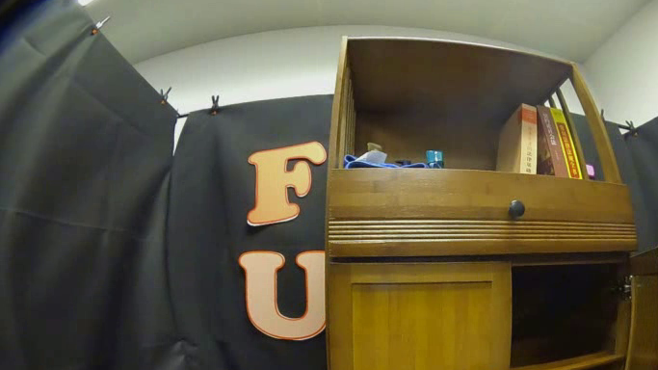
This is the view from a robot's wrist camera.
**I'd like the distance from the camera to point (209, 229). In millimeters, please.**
1038 mm

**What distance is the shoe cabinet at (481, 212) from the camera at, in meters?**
0.422 m

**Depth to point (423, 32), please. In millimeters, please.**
2375 mm

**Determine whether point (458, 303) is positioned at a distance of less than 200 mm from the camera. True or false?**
false

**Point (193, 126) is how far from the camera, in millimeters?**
1271 mm

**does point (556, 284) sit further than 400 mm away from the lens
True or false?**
true

